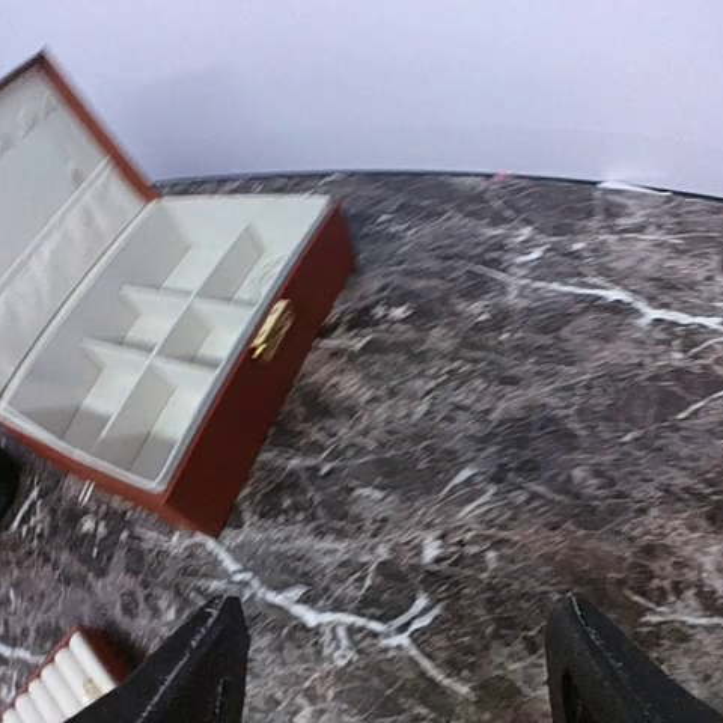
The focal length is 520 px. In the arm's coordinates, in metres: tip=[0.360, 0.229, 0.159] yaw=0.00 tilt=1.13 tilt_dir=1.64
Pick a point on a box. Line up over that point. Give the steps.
Box: pixel (131, 327)
Spot straight below the gripper: (447, 674)
Error right in the image ≈ -0.240 m
Error up in the image ≈ 0.246 m
Image right, in the arm's axes = (cos(yaw), sin(yaw)) = (cos(0.00), sin(0.00)) = (1.000, 0.000)
Image up, in the arm's axes = (-sin(yaw), cos(yaw)) = (0.000, 1.000)
Move = error right × image right + error up × image up = -0.240 × (1.000, 0.000) + 0.246 × (0.000, 1.000) = (-0.240, 0.246) m
Target = tip + move = (0.360, 0.229) + (-0.240, 0.246) = (0.120, 0.475) m
Length of the move = √((-0.240)² + 0.246²) = 0.344 m
Lined up before the move (within 0.02 m)? 0.344 ≥ 0.02, so no
